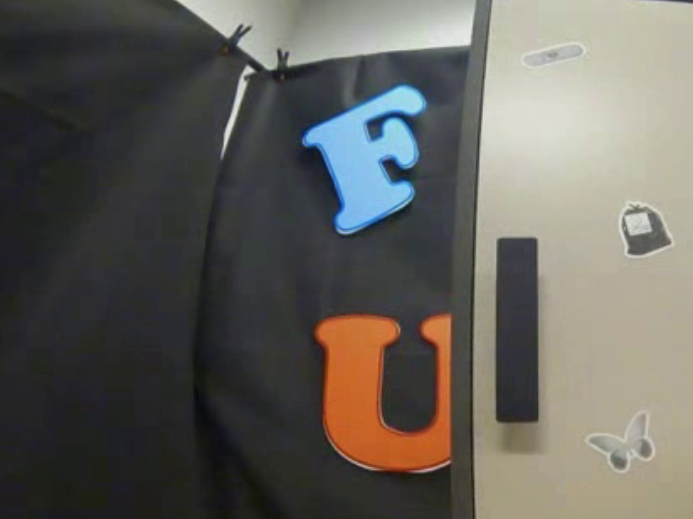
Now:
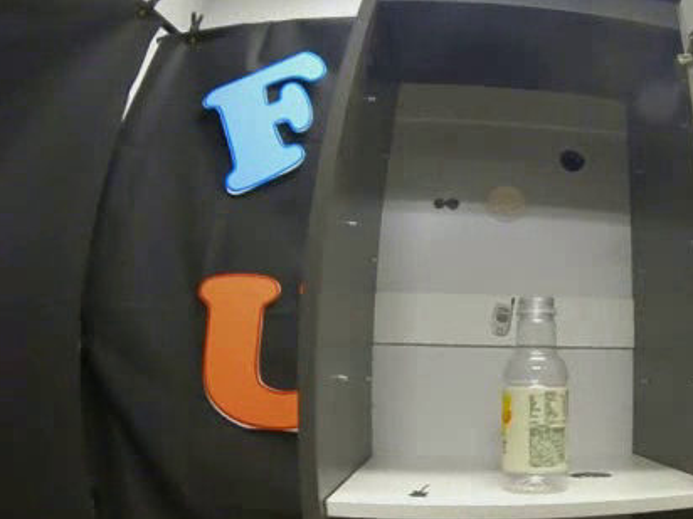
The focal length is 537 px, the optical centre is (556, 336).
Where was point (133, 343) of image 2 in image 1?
[249, 384]
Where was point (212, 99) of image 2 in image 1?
[312, 137]
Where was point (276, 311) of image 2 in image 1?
[396, 352]
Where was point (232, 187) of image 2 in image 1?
[342, 226]
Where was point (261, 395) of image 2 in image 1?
[385, 437]
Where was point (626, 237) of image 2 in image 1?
out of view
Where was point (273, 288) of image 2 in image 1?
[392, 328]
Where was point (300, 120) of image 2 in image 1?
[406, 156]
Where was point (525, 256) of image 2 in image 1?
hidden
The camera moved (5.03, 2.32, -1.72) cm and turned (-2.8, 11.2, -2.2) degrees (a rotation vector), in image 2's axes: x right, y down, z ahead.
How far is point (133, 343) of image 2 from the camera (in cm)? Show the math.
Match in image 1: (249, 384)
Lens distortion: too large to triangulate
Estimated depth ≈ 81.7 cm
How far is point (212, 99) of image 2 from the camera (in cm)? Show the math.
Match in image 1: (312, 137)
Lens distortion: too large to triangulate
Estimated depth ≈ 92.0 cm
